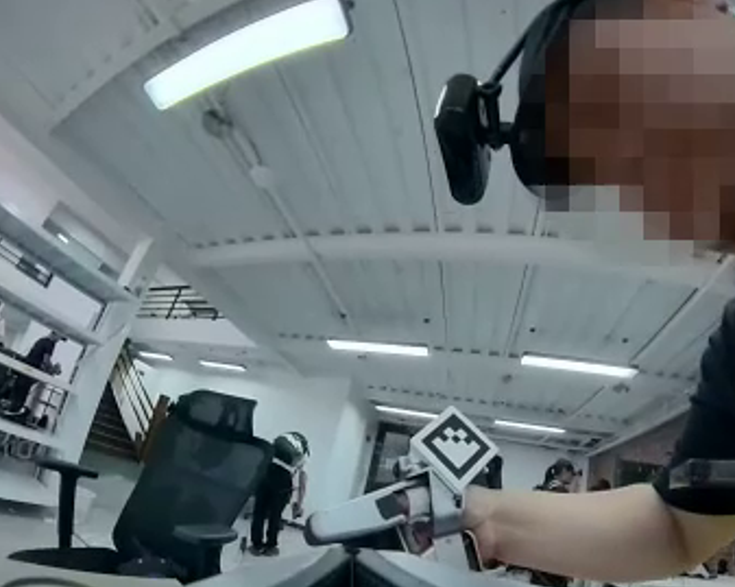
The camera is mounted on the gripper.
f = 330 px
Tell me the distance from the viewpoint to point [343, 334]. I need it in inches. 180.7 inches.
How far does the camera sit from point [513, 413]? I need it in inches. 197.3 inches.
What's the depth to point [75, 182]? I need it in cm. 237.8 centimetres.
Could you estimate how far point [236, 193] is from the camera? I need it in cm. 274.7 centimetres.
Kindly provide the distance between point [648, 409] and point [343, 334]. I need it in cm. 476.1 centimetres.
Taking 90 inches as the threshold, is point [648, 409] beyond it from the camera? Yes.
